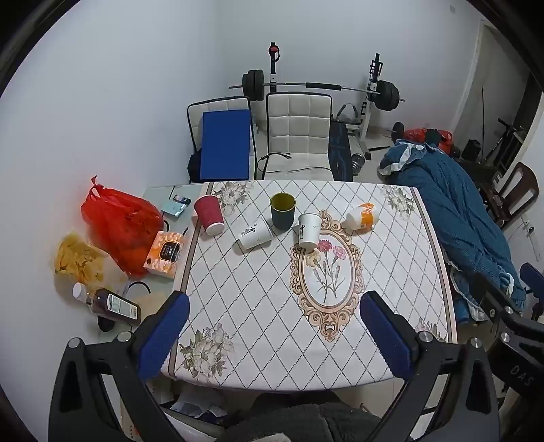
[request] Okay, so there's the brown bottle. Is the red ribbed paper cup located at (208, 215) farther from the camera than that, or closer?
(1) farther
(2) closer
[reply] 1
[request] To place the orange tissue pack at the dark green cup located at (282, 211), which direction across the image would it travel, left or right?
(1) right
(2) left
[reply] 1
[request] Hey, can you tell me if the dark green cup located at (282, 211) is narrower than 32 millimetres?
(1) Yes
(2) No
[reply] 2
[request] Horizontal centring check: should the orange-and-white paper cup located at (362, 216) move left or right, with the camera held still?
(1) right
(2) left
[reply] 2
